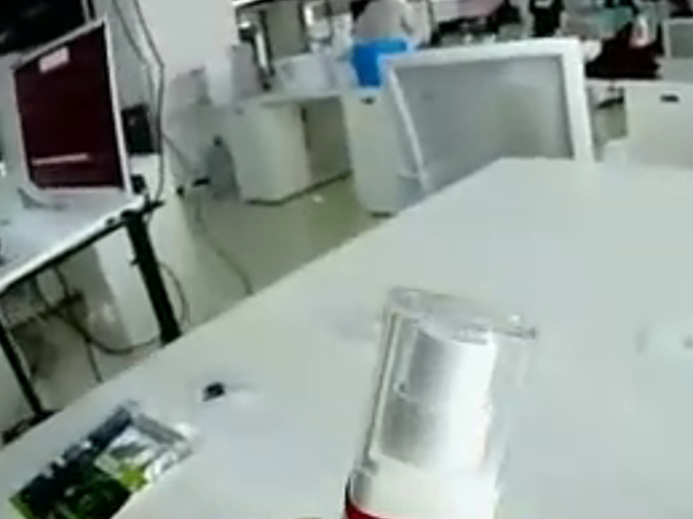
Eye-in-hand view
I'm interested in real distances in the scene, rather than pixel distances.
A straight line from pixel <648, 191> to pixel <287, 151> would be 125.2 in long.
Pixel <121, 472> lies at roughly 15.7 in from the camera.
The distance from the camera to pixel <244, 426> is 17.2 in.
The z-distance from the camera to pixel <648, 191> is 30.7 in.
